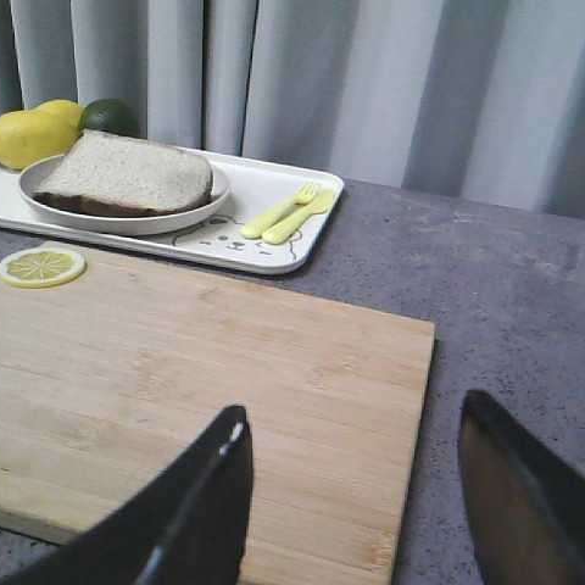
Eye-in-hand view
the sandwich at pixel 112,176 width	14 cm.
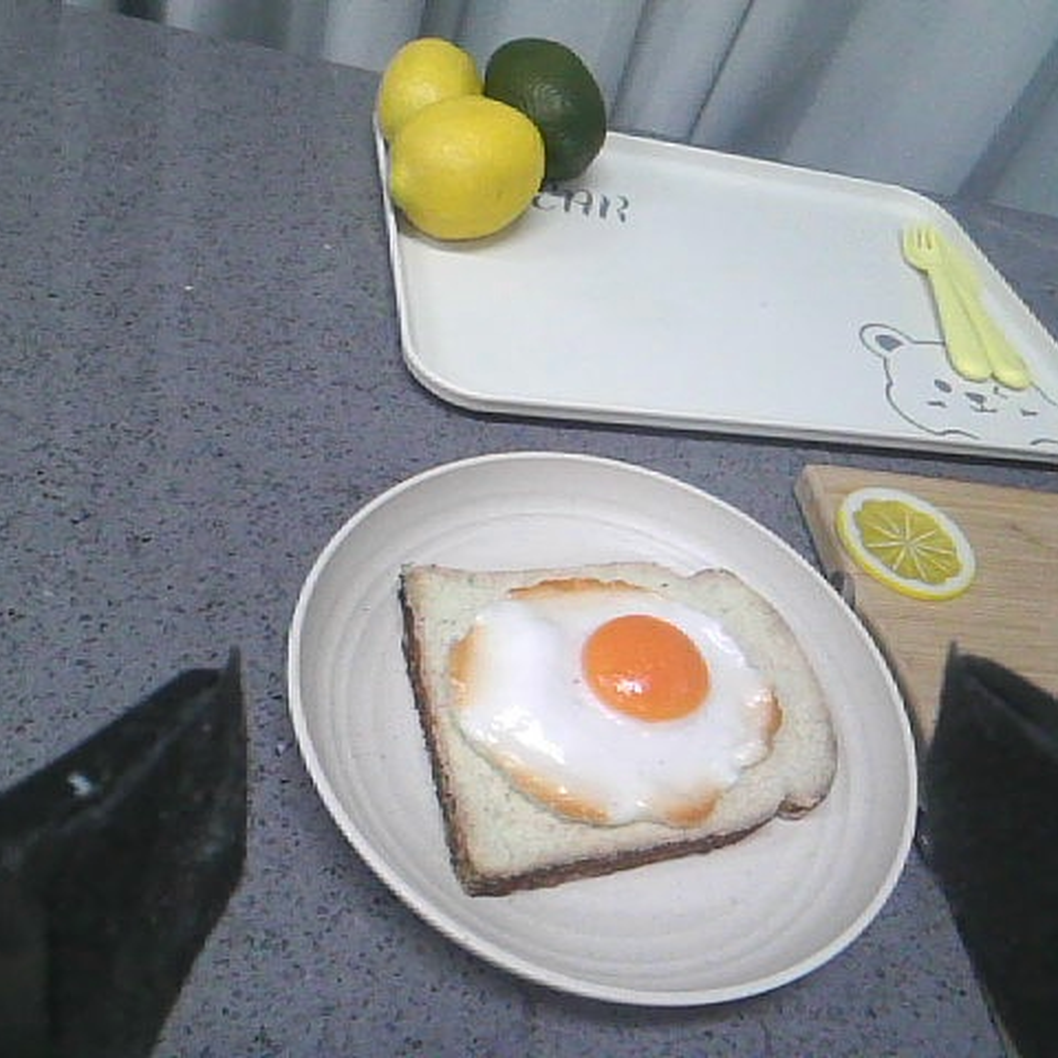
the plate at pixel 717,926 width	19 cm.
